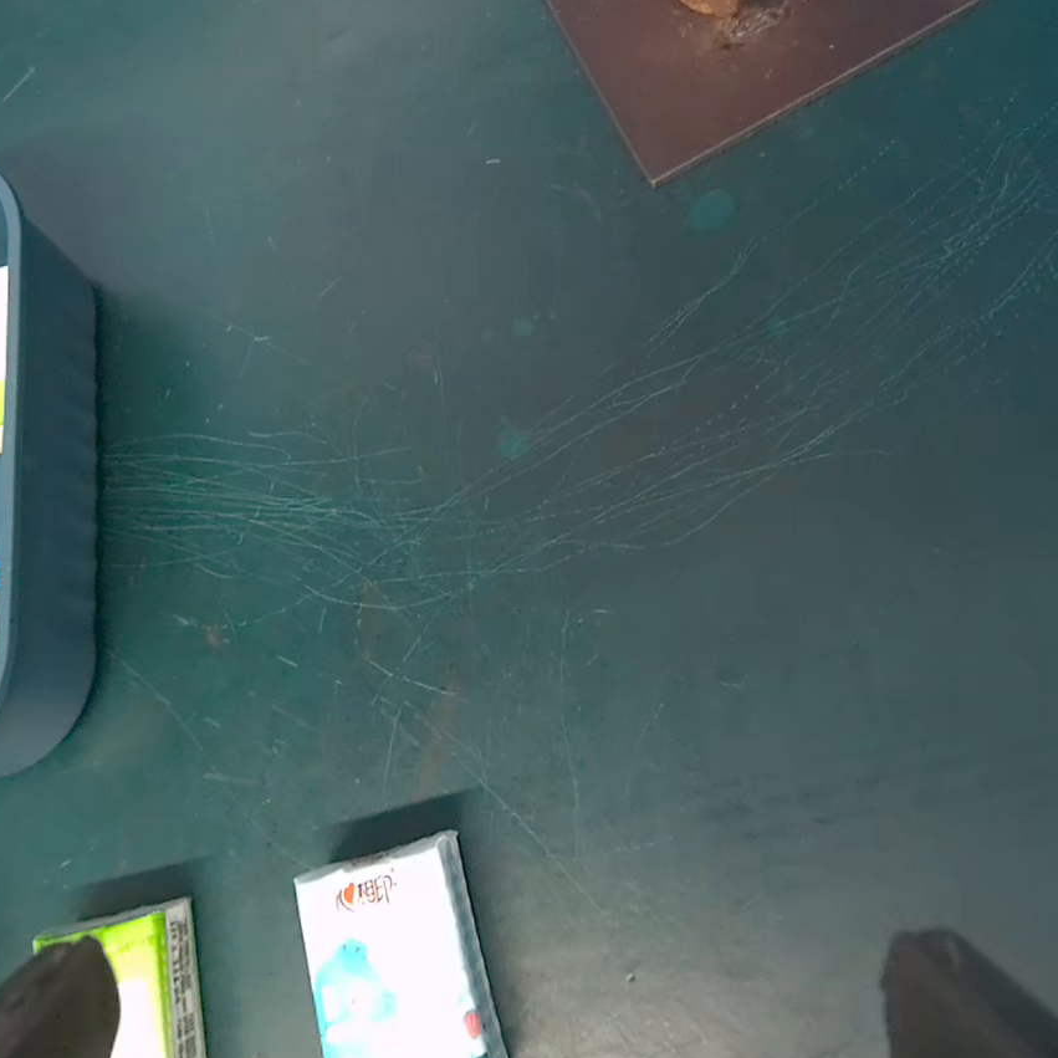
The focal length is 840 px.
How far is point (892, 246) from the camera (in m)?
0.321
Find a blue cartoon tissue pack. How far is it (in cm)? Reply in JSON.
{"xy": [386, 914], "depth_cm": 27.5}
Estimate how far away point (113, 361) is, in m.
0.391
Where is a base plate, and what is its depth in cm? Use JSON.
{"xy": [700, 80], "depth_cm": 35.6}
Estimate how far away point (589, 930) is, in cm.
28.6
